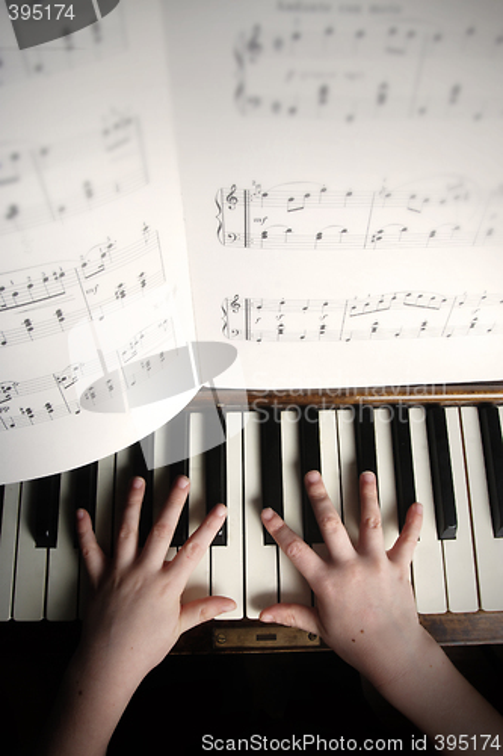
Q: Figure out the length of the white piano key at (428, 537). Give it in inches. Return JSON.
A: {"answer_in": 6}
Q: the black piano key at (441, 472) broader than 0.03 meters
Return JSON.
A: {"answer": false}
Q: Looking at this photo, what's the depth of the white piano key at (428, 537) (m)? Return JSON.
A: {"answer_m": 0.40}
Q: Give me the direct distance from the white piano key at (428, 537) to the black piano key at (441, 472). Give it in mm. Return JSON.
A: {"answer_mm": 46}
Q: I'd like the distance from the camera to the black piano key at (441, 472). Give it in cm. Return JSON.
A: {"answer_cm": 40}
